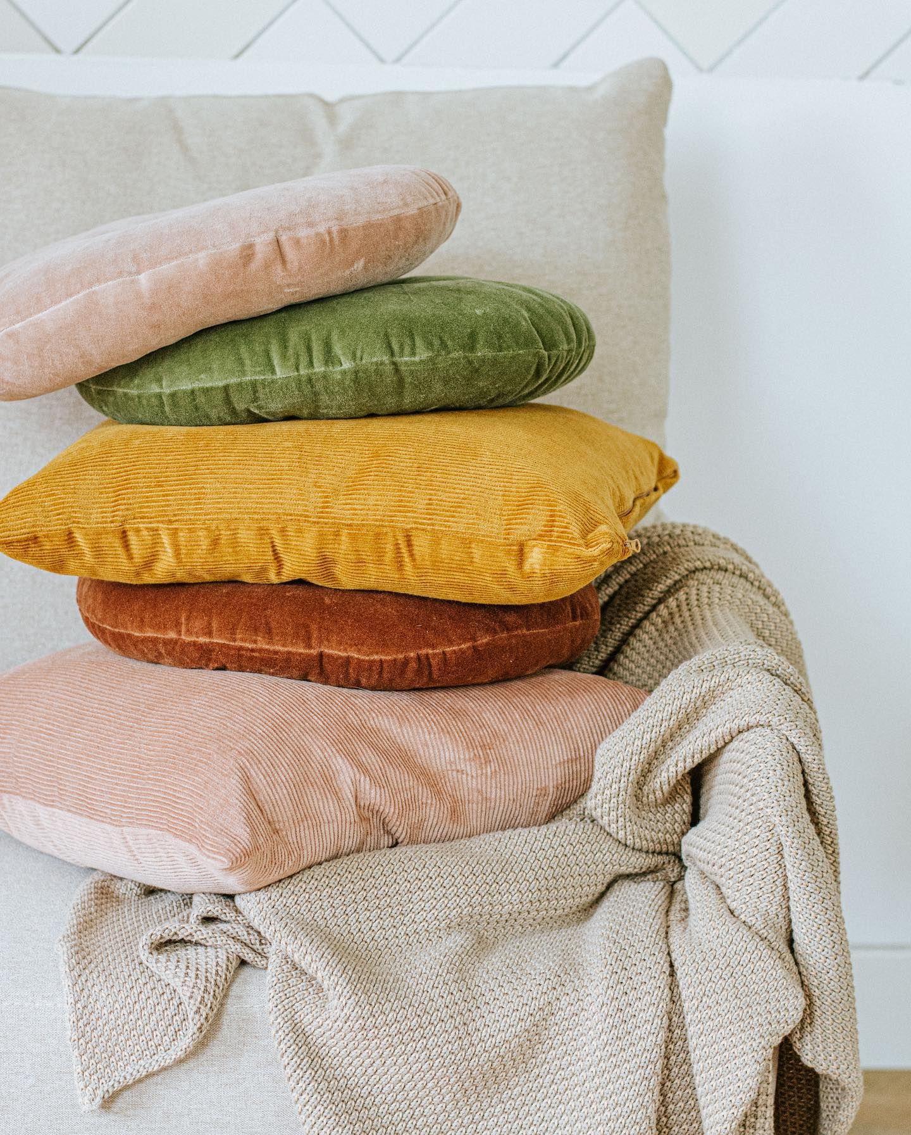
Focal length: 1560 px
What's the span of the rust brown velvet cushion at [334, 633] along its longest direction, in mm? Reply in plain English. Answer: The span of the rust brown velvet cushion at [334, 633] along its longest direction is 379 mm.
length the green velvet round cushion at [360, 357] please
Answer in mm. Reply in plain English. Answer: From one end to the other, the green velvet round cushion at [360, 357] is roughly 391 mm.
